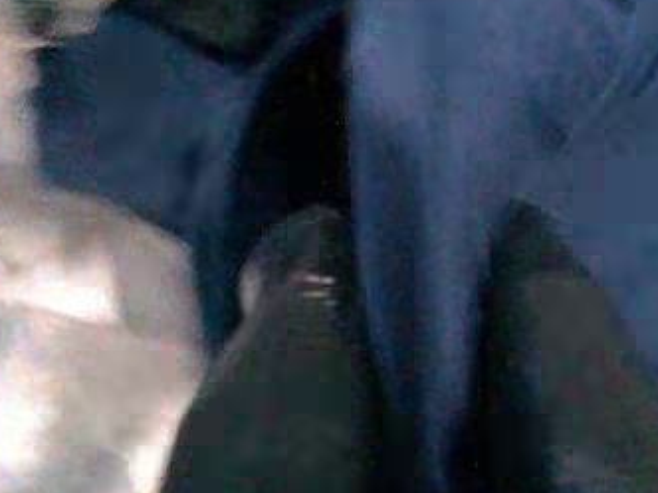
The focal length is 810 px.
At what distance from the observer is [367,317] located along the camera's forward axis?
0.065 meters

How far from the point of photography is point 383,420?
64 millimetres

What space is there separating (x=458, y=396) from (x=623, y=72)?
0.058 m

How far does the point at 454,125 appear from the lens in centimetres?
7.1

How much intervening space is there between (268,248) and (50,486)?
31.89 inches

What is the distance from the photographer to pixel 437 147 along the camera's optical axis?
6.8 cm

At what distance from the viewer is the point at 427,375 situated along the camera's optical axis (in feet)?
0.209

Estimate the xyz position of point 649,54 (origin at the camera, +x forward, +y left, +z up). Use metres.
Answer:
(0.105, -0.043, 0.026)

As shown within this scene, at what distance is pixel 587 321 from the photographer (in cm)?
6.2

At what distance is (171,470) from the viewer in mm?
62

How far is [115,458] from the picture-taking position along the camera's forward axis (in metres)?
0.840

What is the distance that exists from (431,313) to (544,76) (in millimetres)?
35

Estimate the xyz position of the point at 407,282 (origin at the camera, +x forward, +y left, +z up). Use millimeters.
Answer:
(65, -6, -3)

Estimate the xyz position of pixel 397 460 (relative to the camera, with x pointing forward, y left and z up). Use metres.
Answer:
(0.066, -0.006, -0.017)

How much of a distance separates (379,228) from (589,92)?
42mm

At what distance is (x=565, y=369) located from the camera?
59 millimetres
